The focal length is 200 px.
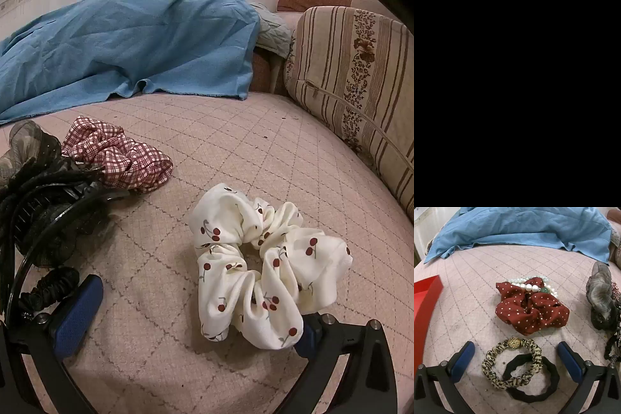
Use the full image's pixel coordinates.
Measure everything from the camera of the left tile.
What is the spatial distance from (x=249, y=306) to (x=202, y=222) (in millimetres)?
43

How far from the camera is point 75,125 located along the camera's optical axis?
12.1 cm

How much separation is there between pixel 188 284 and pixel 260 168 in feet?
0.449

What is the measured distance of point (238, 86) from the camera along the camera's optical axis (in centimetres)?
36.1

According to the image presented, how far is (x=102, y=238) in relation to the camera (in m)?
0.117

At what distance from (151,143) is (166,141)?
0.055 feet

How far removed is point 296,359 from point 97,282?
0.121 metres

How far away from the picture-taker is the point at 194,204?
0.148 m

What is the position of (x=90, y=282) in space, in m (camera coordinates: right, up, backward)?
(-0.060, -0.039, -0.082)

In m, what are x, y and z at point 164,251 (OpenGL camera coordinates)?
(-0.027, -0.028, -0.118)

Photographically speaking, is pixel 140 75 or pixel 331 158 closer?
pixel 331 158

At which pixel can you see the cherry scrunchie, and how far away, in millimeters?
(265, 270), 78 millimeters

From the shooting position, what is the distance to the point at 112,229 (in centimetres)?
12.3

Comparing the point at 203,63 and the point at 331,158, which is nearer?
the point at 331,158

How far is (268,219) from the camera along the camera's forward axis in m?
0.099

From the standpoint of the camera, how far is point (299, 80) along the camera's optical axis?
388 millimetres

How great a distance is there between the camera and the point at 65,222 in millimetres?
79

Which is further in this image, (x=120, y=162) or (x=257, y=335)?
(x=120, y=162)
